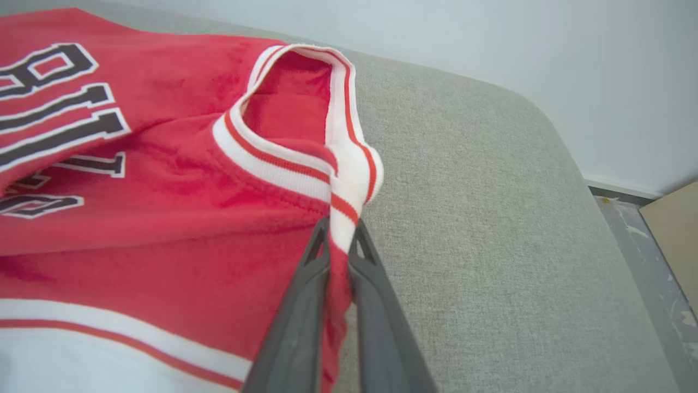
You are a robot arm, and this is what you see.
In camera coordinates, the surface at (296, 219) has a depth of 0.140 m.
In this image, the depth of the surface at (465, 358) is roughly 0.154 m.
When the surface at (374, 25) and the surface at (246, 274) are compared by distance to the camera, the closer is the surface at (246, 274).
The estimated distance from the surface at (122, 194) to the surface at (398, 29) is 0.475 m.
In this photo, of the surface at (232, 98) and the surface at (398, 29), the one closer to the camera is the surface at (232, 98).
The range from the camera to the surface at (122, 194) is 0.133 m.
